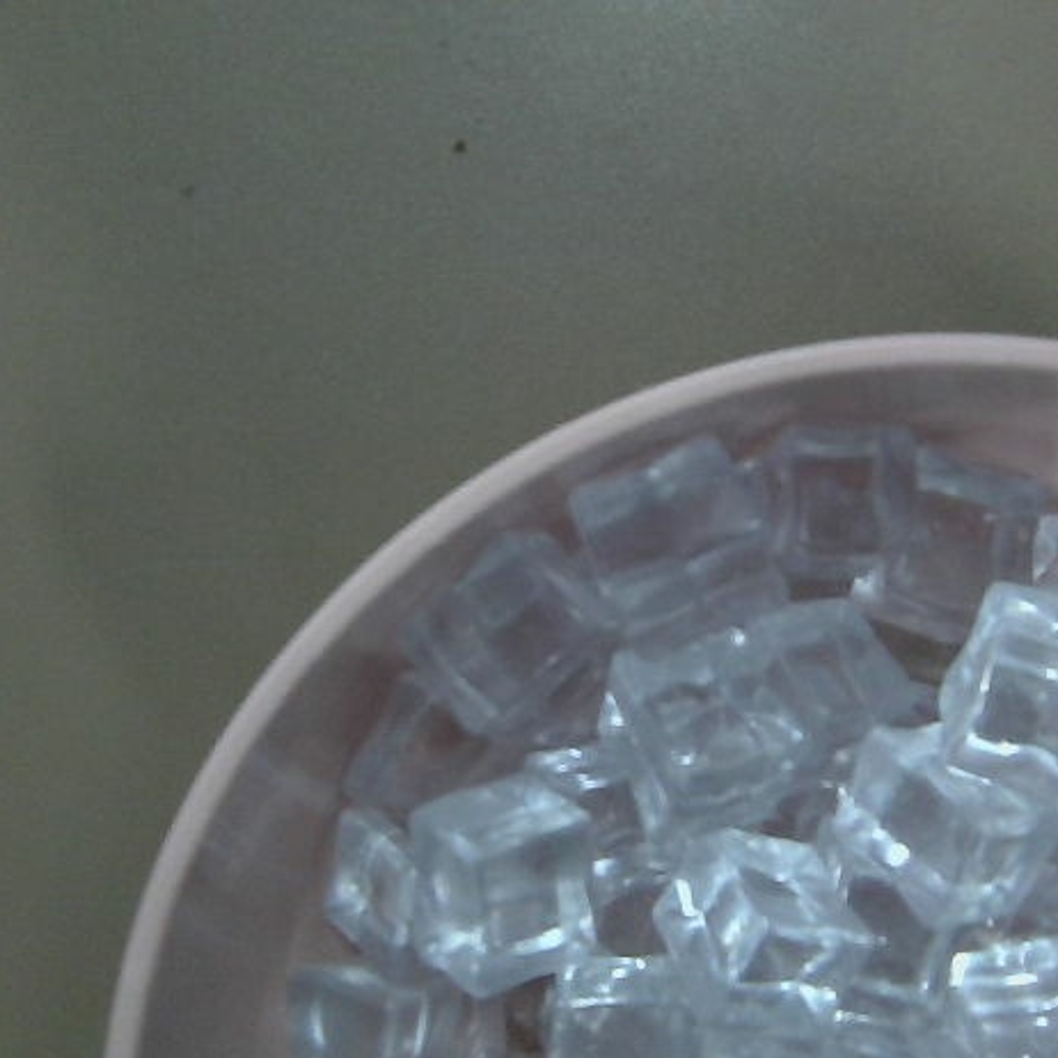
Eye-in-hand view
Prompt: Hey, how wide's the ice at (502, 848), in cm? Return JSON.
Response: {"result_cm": 2.5}

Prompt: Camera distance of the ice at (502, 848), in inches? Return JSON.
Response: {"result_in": 6.4}

